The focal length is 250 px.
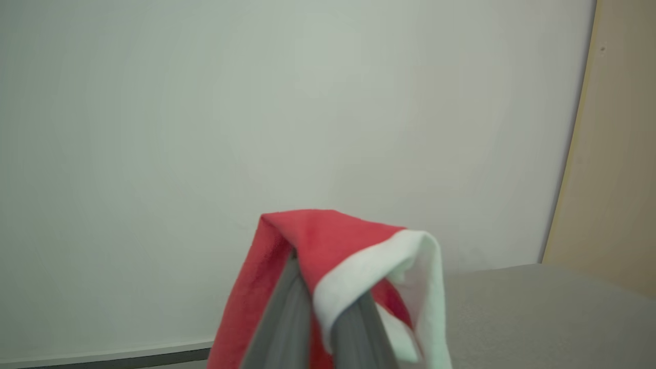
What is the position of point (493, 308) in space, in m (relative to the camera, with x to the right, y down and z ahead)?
(0.348, 0.218, 0.512)

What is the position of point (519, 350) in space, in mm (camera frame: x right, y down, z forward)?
(313, 237, 390)

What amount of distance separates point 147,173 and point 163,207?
0.09m

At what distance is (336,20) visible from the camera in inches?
26.47

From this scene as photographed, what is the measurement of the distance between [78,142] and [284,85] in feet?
1.70

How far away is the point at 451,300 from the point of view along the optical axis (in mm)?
544

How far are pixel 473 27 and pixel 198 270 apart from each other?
3.722ft

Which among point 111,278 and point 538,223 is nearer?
point 111,278

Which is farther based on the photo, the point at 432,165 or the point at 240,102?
the point at 432,165

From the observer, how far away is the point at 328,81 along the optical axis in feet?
2.30

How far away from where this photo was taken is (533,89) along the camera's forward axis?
0.90m

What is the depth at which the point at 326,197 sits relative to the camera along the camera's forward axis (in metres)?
0.78

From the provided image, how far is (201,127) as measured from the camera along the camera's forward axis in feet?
2.10

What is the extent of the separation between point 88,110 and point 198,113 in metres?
0.24

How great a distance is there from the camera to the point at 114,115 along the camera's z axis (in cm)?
57.9

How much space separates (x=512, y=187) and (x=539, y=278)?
438 mm

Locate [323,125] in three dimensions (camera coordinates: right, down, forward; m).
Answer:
(-0.011, -0.232, 0.725)

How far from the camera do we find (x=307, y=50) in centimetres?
67.1

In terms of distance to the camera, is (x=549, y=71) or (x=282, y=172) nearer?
(x=282, y=172)

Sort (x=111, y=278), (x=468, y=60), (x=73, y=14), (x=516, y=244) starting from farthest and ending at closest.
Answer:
1. (x=516, y=244)
2. (x=468, y=60)
3. (x=111, y=278)
4. (x=73, y=14)

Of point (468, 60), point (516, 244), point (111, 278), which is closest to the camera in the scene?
point (111, 278)

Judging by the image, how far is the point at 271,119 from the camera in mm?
684

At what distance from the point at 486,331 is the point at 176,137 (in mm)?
804
